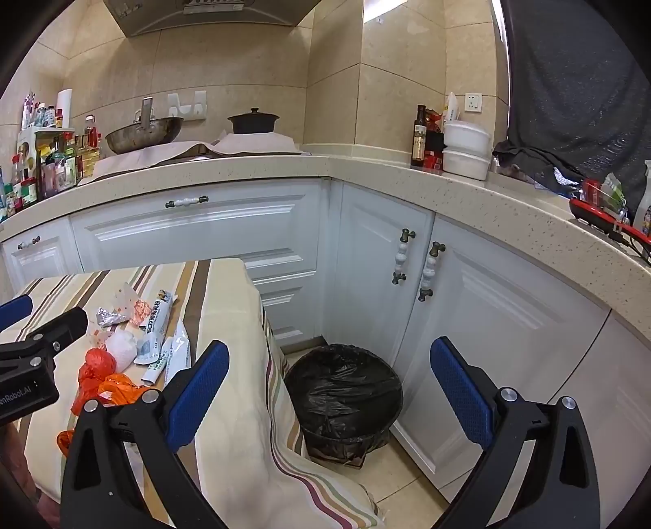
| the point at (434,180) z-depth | 14 inches |
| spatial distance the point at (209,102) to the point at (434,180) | 42 inches |
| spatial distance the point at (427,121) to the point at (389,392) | 34 inches |
